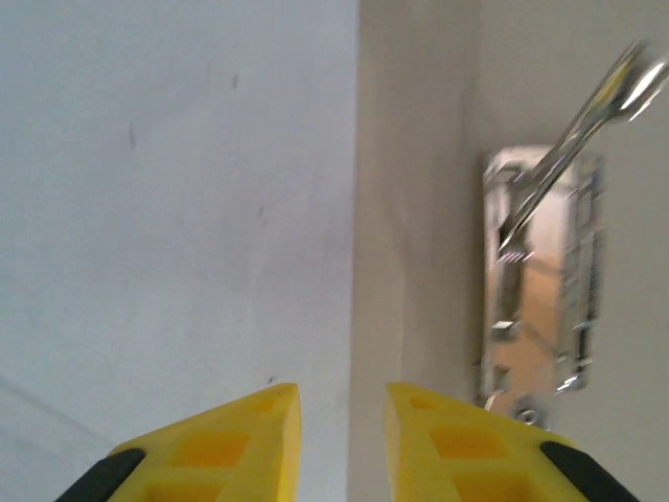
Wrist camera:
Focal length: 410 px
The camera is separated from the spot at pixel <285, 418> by 7 centimeters.
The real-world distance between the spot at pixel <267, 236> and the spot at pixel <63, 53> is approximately 9 centimeters.
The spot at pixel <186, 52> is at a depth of 13 centimeters.
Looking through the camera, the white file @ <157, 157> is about 13 centimeters away.
